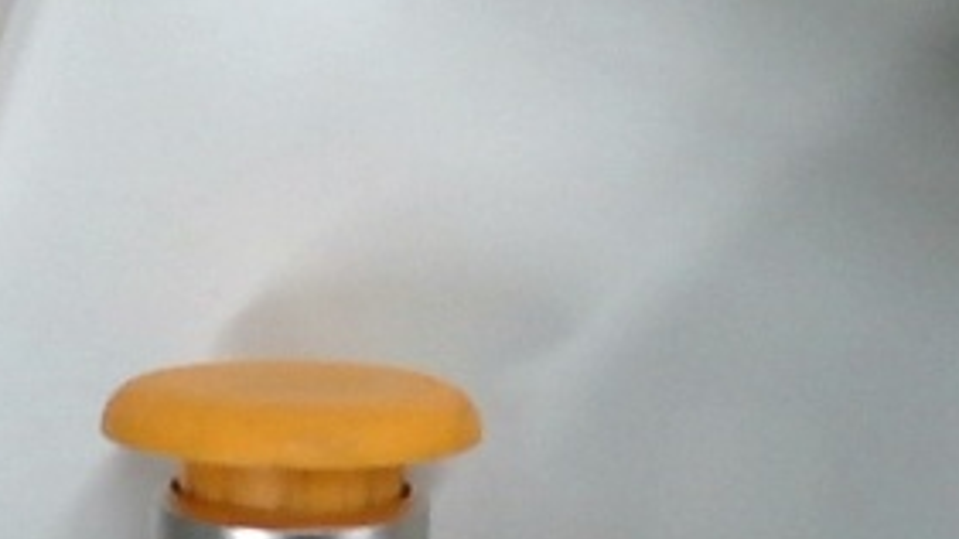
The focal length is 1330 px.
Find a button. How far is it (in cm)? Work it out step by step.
Position in the image: (288, 417)
Edges: (124, 443), (469, 443)
Apparent size = 469 - 124 = 345 px
Real size ≈ 4.5 cm
Distance = focal length × real size / apparent size = 1330 × 4.5 / 345 = 17.3 cm
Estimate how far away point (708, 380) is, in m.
0.211
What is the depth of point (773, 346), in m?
0.210
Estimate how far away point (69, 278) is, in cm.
19.8
